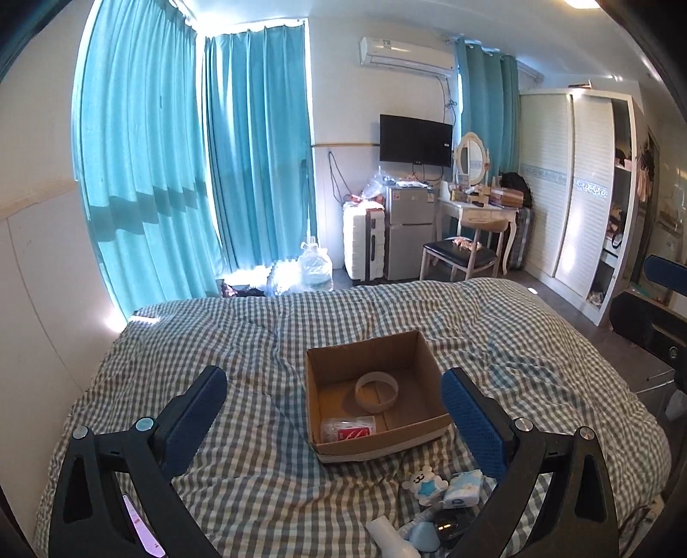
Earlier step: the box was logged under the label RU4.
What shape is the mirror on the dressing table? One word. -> Oval
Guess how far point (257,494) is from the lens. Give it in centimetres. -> 27.2 cm
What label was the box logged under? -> RU4
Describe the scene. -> A bedroom is seen over a bed with a checked cover, where an open cardboard box and some small items lie between two dark robot arms. Behind it are blue curtains, a white suitcase, a small fridge, a wall-mounted TV and a dressing table with a chair. A white wardrobe with a partly open side stands on the right.
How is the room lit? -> Bright daylight through the curtains
